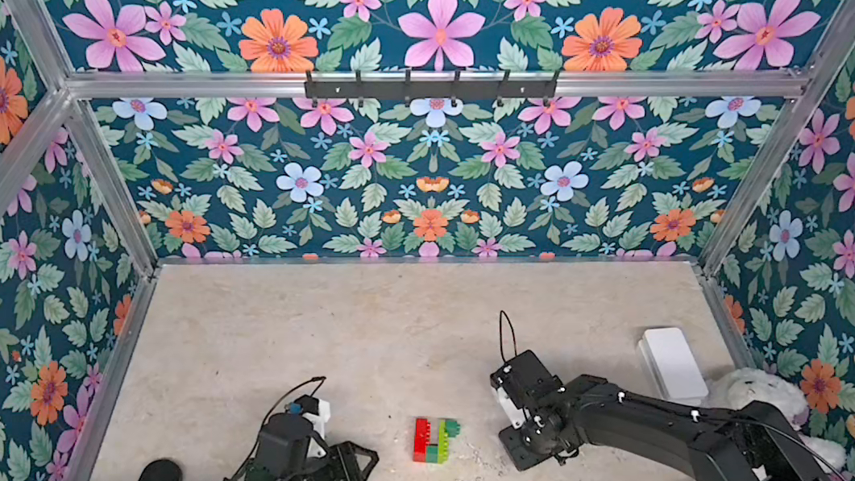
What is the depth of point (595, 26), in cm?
89.4
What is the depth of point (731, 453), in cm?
49.7
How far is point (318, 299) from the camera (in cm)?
116.1
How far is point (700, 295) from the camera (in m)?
1.19
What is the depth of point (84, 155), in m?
1.02
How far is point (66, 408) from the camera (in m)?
0.99
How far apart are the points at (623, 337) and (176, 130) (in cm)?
88.7
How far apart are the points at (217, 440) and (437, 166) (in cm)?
61.8
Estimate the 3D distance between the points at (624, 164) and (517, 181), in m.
0.20
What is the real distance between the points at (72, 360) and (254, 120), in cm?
52.0
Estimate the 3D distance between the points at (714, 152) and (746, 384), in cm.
43.2
